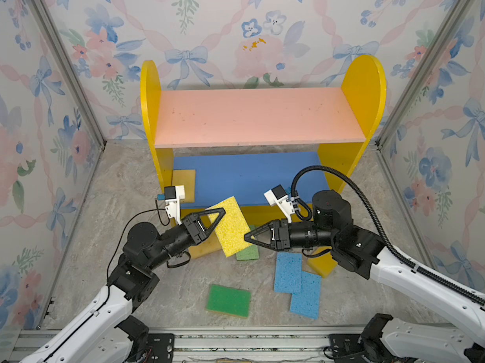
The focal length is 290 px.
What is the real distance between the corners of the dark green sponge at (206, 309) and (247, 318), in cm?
11.4
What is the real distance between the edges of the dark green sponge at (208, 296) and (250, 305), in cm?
11.9
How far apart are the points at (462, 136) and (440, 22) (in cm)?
35.5
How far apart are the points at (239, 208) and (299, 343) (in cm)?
41.1
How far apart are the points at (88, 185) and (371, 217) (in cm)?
101.1
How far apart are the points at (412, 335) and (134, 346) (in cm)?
58.1
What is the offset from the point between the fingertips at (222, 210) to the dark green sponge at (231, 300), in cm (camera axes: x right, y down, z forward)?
2.3, 27.1, 13.0
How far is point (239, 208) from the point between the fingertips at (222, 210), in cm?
4.1
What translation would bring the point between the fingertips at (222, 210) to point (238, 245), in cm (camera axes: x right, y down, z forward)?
3.6, 7.5, -3.0
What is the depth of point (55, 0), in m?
0.838
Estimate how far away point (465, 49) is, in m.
0.847
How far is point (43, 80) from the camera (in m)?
0.884
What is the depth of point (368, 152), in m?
1.209
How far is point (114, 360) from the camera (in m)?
0.599
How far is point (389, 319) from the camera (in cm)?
66.3
